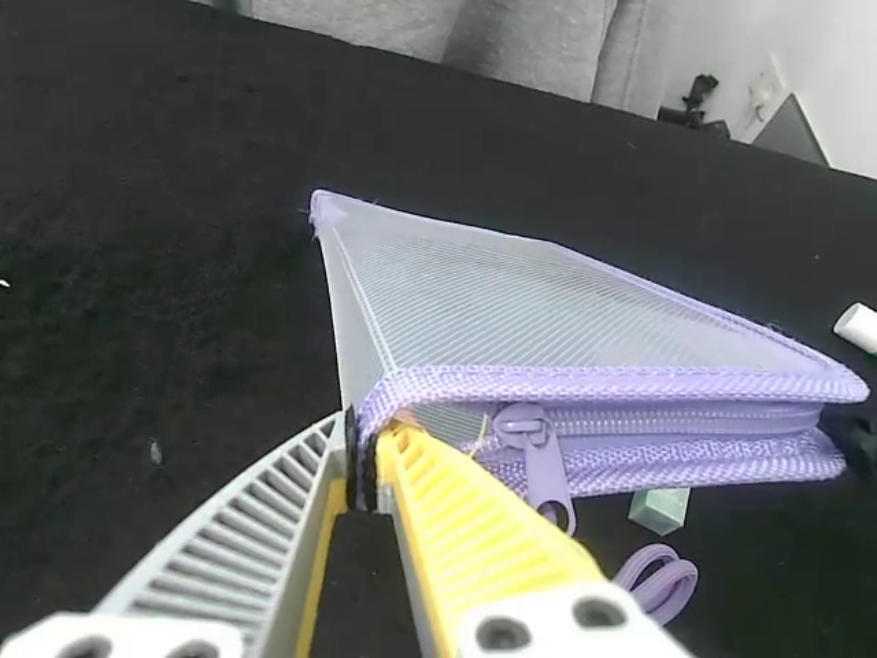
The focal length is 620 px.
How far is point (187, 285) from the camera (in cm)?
27.6
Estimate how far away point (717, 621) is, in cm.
24.2
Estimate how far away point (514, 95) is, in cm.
40.3
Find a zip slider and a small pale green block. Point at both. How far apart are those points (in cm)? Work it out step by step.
Zip slider: at (522, 425), depth: about 15.1 cm
Small pale green block: at (659, 507), depth: about 25.4 cm
Difference in the image plane: about 8.6 cm
Depth difference = 25.4 - 15.1 = 10.3 cm
Distance = sqrt(difference in the image plane^2 + depth difference^2) = sqrt(8.6^2 + 10.3^2) = 13.4 cm
